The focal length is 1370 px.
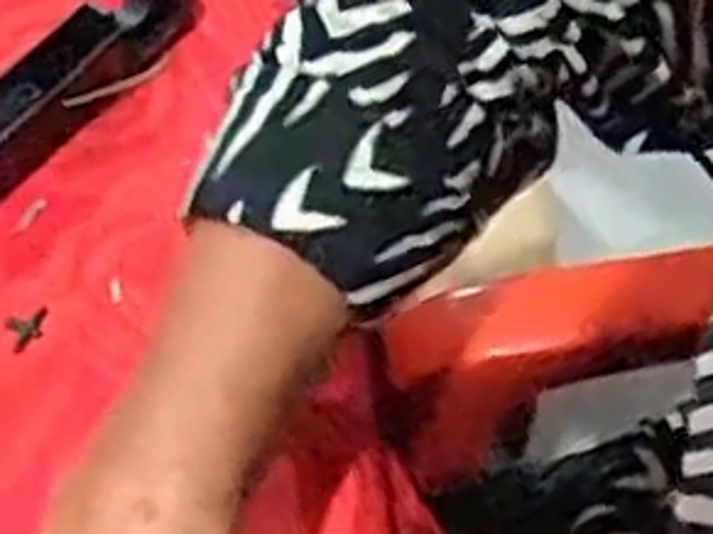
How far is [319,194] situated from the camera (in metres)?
0.334

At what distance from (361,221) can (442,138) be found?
0.032 metres

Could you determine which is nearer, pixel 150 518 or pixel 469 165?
pixel 150 518

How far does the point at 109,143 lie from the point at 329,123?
0.204 metres

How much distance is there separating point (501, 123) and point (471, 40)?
0.084 feet

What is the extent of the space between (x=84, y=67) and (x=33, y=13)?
0.072 metres

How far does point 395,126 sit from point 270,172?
0.034m

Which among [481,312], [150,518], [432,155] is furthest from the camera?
[481,312]

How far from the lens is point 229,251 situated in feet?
1.083

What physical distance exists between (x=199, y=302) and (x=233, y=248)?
0.015m

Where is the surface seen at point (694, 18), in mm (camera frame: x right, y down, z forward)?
(83, -61, 348)

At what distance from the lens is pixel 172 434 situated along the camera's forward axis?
31.1 cm

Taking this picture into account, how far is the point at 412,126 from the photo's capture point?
0.345m

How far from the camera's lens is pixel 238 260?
328mm

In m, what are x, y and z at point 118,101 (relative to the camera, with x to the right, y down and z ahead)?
(-0.092, -0.064, 0.526)

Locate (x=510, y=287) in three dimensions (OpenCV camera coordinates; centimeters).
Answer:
(5.3, 0.7, 48.6)

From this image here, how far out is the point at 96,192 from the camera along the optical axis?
0.509 m

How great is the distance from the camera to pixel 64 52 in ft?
1.679

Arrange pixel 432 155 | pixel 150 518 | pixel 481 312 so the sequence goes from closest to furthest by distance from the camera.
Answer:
pixel 150 518 < pixel 432 155 < pixel 481 312

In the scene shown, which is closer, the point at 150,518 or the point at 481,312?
the point at 150,518

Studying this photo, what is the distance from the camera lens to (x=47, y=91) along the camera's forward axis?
1.650ft

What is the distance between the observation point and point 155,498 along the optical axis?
0.299 meters
